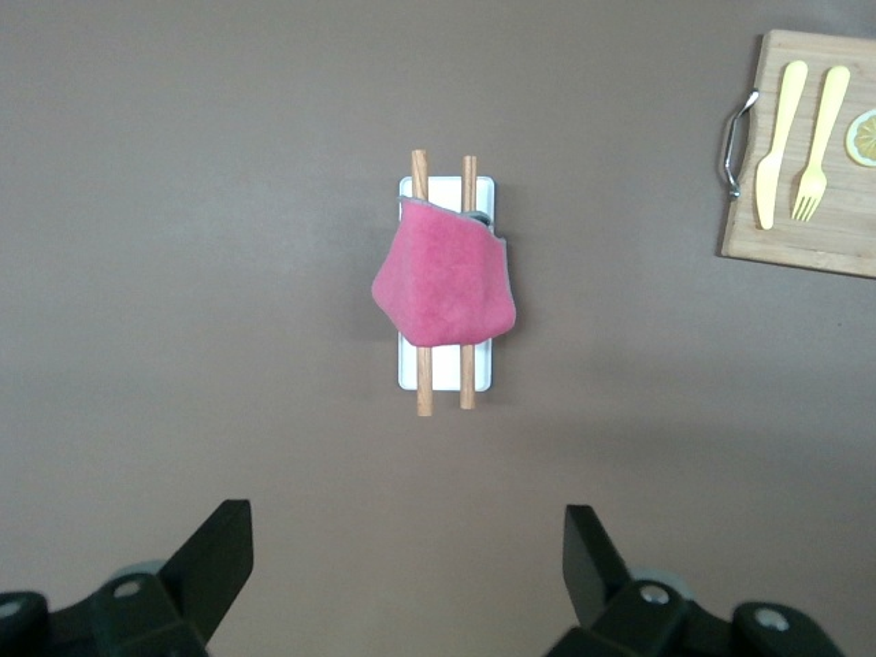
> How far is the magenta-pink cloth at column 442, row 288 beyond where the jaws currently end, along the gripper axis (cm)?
~32.9 centimetres
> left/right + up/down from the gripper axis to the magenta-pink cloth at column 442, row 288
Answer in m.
0.010 metres right, 0.076 metres up
